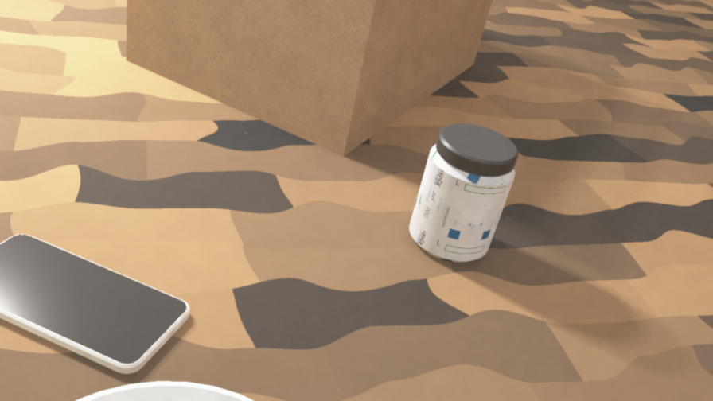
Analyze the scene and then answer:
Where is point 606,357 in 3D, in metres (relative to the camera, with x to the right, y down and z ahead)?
(0.193, 0.121, 0.539)

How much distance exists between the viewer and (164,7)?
0.76 meters

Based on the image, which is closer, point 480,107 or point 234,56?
point 234,56

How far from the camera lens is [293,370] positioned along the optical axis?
46.7 centimetres

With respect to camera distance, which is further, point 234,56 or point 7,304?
point 234,56

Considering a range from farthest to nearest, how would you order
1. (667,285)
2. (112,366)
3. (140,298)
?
1. (667,285)
2. (140,298)
3. (112,366)

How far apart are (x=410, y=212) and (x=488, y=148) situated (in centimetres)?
12.0

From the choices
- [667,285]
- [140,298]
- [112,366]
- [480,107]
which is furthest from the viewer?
[480,107]

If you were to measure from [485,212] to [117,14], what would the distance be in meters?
0.62

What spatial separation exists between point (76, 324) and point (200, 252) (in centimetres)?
12.1

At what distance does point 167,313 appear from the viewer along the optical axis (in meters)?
0.48

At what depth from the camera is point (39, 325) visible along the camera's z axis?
0.45 metres

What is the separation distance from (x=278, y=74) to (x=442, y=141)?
0.23 metres

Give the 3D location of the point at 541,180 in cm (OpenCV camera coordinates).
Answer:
(20.4, -2.2, 76.9)

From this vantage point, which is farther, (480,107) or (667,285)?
(480,107)

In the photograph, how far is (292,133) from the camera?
0.75 metres

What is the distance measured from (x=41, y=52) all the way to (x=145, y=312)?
462 mm

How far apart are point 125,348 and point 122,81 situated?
41.7 centimetres

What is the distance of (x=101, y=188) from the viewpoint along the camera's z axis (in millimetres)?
598

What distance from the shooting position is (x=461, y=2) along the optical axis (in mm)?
868

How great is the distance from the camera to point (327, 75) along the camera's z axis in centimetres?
69.8

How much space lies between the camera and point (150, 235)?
0.56 metres

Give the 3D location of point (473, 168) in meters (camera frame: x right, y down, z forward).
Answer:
(0.093, -0.026, 0.554)
